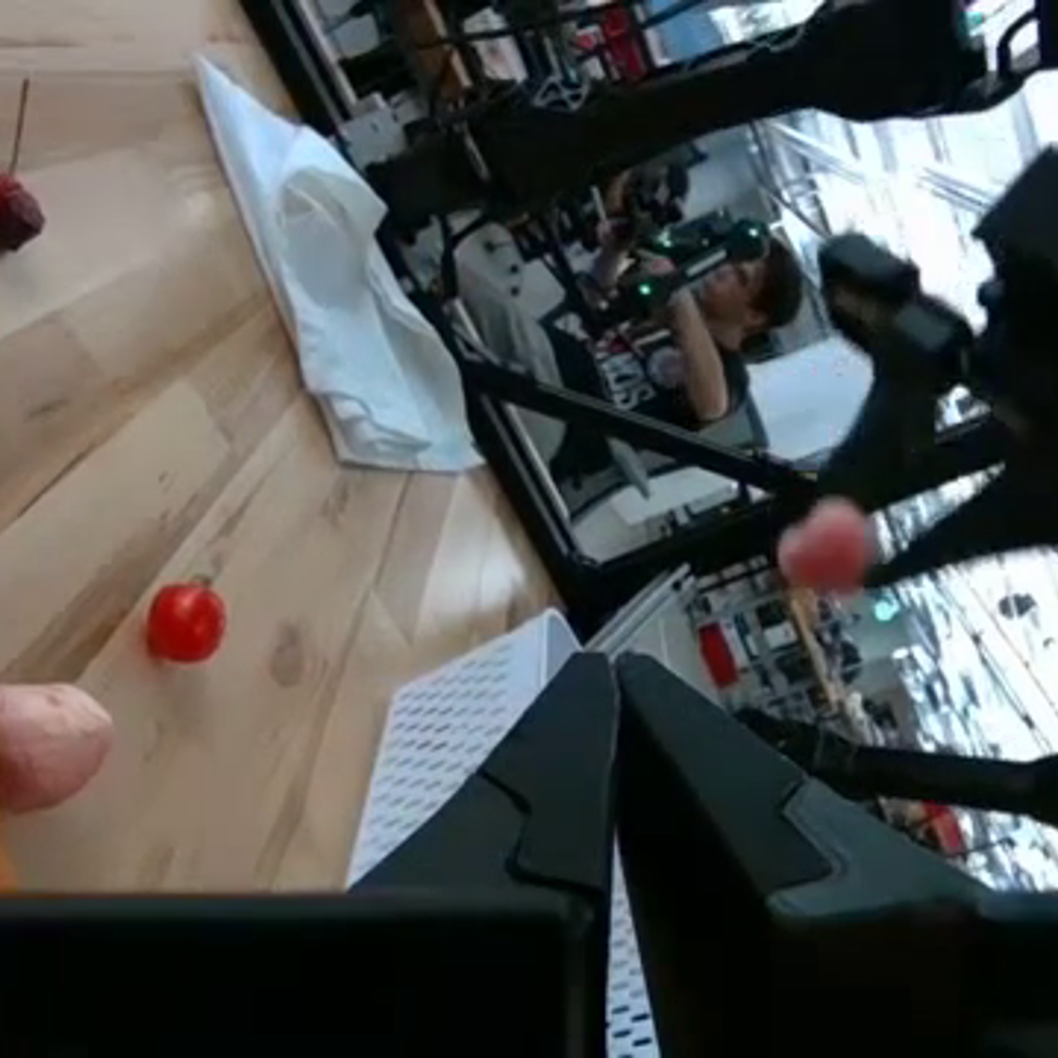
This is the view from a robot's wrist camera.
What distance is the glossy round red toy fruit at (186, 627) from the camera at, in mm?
301 millimetres from the camera.
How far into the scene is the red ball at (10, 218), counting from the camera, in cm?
Estimated at 30.0 centimetres.
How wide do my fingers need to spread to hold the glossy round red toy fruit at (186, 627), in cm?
I'd estimate 2.3 centimetres.
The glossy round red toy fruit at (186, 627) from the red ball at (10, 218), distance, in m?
It's about 0.141 metres.
